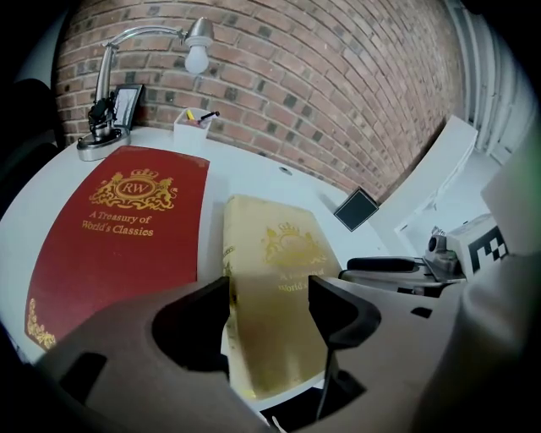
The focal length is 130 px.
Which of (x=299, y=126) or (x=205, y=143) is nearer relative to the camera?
(x=205, y=143)

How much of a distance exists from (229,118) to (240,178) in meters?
0.250

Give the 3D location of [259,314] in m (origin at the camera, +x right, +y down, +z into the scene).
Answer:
(-0.009, 0.082, 0.092)

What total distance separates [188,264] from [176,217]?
0.162 ft

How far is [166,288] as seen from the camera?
68mm

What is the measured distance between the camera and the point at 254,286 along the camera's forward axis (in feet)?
0.348

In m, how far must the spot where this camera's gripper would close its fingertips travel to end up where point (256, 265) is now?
0.024

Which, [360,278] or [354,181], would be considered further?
[354,181]

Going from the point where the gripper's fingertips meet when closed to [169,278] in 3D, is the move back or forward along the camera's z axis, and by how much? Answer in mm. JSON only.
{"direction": "back", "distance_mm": 36}

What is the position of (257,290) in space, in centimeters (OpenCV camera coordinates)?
(-1.2, 6.6, 10.5)

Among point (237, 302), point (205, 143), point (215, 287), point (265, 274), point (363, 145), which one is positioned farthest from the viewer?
point (363, 145)

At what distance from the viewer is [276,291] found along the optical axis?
4.37 inches

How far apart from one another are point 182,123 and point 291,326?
1.507ft

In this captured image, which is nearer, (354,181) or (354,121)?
(354,121)

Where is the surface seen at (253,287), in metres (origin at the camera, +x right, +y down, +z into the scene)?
(-0.015, 0.064, 0.105)

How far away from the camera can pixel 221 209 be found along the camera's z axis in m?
0.207

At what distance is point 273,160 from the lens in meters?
0.492

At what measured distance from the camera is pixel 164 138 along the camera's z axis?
27.5 cm

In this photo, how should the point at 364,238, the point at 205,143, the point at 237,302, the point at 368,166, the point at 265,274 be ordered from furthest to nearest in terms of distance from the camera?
the point at 368,166 → the point at 364,238 → the point at 205,143 → the point at 265,274 → the point at 237,302

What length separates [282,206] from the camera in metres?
0.204

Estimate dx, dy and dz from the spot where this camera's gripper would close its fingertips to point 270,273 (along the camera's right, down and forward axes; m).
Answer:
(-0.008, 0.004, 0.011)

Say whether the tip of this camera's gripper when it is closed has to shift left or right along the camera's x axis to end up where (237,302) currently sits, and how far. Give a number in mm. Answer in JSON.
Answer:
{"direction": "left", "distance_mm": 35}

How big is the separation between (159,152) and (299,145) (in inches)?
19.22

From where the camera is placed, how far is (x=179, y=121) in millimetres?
252

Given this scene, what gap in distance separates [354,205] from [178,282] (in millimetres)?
429

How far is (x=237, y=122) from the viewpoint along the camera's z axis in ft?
1.218

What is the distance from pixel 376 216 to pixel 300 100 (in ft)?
3.645
